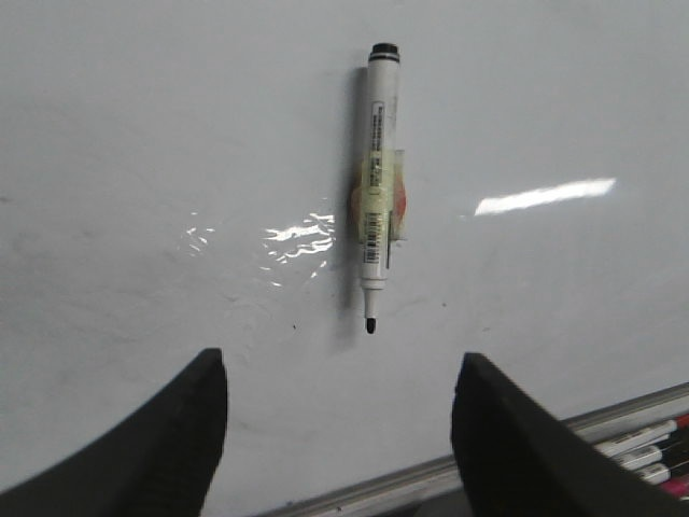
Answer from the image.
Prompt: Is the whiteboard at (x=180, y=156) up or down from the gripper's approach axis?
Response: up

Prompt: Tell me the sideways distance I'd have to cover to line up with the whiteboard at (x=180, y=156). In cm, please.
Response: 7 to the left

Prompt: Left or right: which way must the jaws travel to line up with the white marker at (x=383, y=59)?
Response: right

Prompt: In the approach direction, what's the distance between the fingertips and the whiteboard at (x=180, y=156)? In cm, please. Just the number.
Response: 14

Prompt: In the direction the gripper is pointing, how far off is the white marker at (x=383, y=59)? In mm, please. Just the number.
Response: 164

